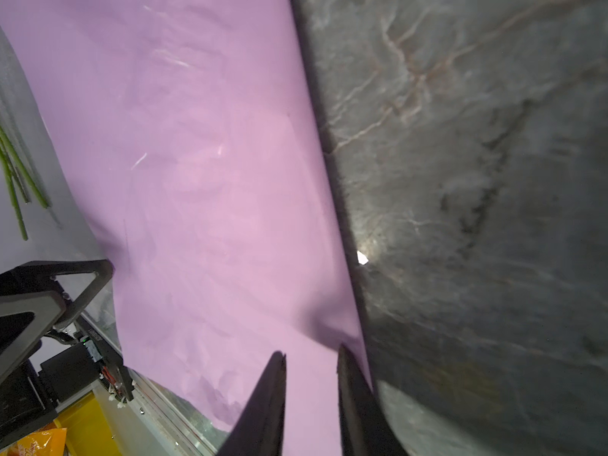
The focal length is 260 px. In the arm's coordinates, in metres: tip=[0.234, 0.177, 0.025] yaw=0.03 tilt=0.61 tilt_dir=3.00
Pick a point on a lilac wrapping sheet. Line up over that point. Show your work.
Lilac wrapping sheet: at (168, 86)
Where the gripper would land: (324, 343)
Error right in the image ~ -0.063 m
Error up in the image ~ 0.090 m
Image right, in the arm's axes = (cos(yaw), sin(yaw)) = (cos(0.03), sin(0.03)) = (1.000, 0.030)
Image up, in the arm's axes = (-sin(yaw), cos(yaw)) = (-0.030, 1.000)
Move = error right * image right + error up * image up = -0.063 * (1.000, 0.030) + 0.090 * (-0.030, 1.000) = (-0.066, 0.088) m
New position = tip + move = (0.234, 0.177) + (-0.066, 0.088) = (0.168, 0.265) m
Distance to move = sqrt((-0.066)**2 + 0.088**2) = 0.110 m
Lined up before the move (within 0.02 m)? 0.110 >= 0.02, so no
